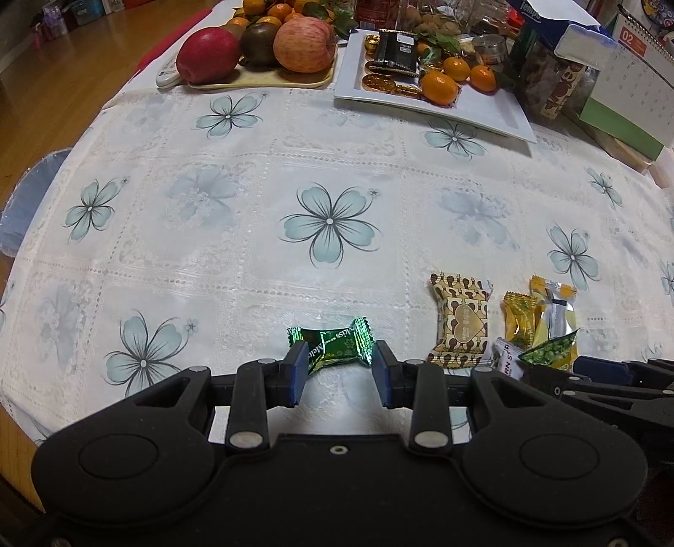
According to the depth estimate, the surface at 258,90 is 320 mm from the camera.
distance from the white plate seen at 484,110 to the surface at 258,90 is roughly 289 mm
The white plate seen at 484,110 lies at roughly 343 mm from the camera.
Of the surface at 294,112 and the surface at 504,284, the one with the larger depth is the surface at 294,112.
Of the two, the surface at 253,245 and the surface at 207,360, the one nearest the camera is the surface at 207,360.
